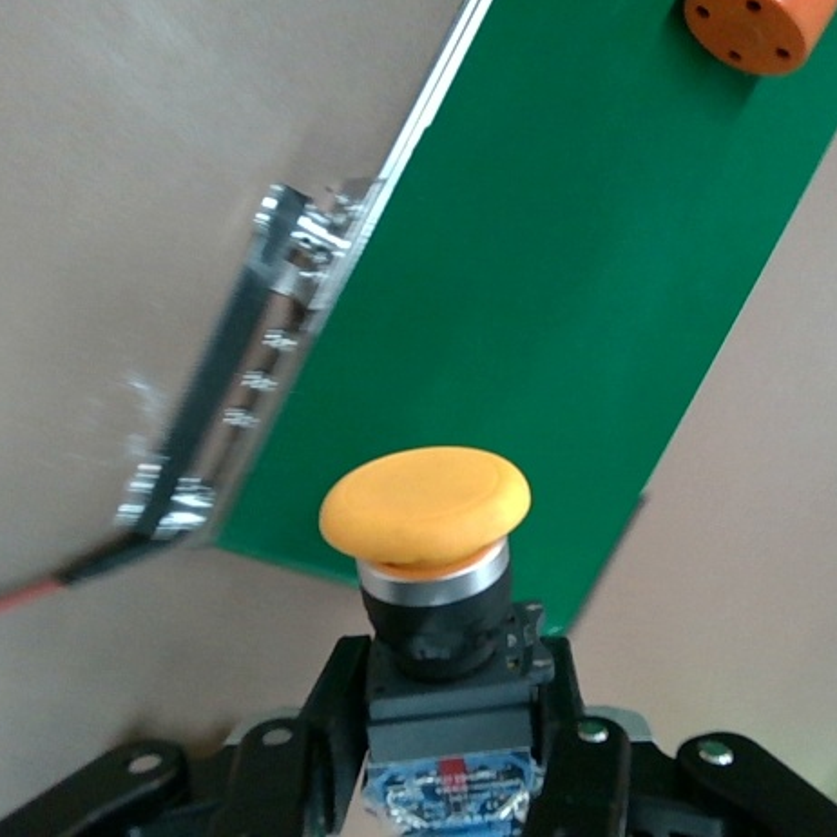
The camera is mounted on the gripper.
If your gaze crosses the photo side to side and lands on the yellow-capped push-button at (417,511) earlier than the orange cylinder at (760,20), which edge is it heading toward, left or right?
right
To lose sight of the orange cylinder at (760,20) as quickly as possible by panning, which way should the camera go, right or left?
left
